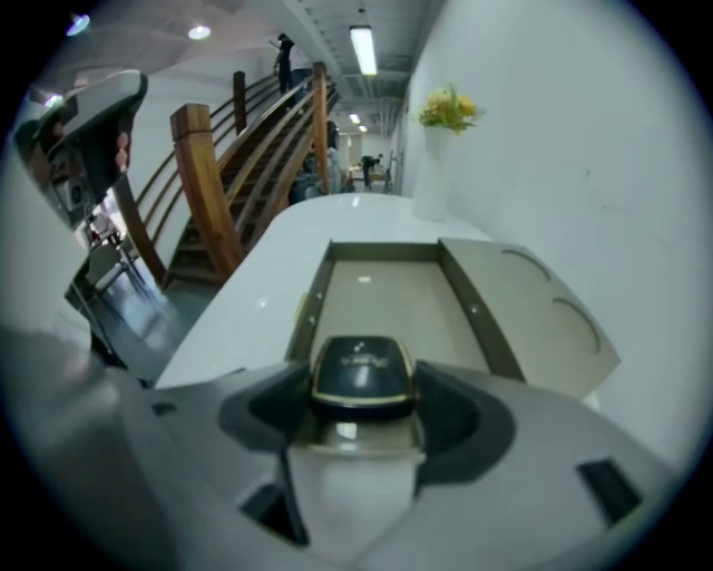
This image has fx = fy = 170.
Measured from the camera, the farther of pixel (304,347) and pixel (399,417) is pixel (304,347).
The distance separating the dark compact at (360,375) and pixel (397,416) is roughly 1.3 inches.
From where the picture was taken, pixel (294,234) is about 14.0 inches away.
In this photo, of pixel (475,167) and the dark compact at (360,375), the one closer to the camera is the dark compact at (360,375).
Between pixel (241,331) and pixel (294,234), the distance is 9.9 inches.
In this photo, of pixel (241,331) and pixel (240,294), the more distant one is pixel (240,294).
The distance of pixel (240,294) from pixel (304,347) is about 5.7 inches.
